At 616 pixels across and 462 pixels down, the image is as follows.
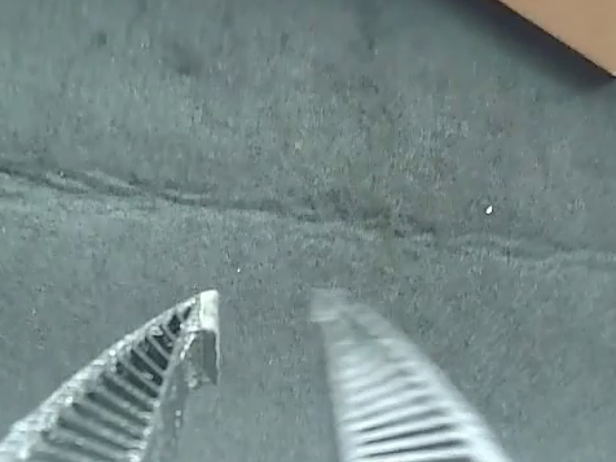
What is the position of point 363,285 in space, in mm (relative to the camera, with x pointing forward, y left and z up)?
(226, -21, -21)

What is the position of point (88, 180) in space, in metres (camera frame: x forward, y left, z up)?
(0.203, 0.077, 0.018)

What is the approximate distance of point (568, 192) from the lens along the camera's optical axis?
266 millimetres

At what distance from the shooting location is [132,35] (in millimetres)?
218

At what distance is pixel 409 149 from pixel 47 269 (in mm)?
147

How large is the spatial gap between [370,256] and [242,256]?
0.166 ft

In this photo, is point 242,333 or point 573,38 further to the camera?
point 573,38

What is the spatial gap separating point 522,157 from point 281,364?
13.9 cm

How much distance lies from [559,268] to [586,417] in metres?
0.06

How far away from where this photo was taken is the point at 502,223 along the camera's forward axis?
0.25 meters

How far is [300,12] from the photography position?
0.792ft

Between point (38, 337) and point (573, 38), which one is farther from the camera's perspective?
point (573, 38)

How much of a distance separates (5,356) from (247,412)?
0.08 metres

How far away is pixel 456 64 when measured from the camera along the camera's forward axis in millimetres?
261

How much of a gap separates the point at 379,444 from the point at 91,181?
0.15 meters

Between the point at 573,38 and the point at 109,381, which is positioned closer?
the point at 109,381

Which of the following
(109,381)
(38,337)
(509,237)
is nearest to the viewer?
(109,381)

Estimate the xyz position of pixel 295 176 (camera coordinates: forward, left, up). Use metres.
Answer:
(0.227, 0.005, 0.021)

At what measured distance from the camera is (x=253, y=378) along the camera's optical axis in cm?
20.6

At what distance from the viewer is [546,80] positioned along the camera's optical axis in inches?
10.82

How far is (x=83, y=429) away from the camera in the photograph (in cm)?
8.2

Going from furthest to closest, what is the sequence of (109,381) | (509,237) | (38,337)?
(509,237) → (38,337) → (109,381)

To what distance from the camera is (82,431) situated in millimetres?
82
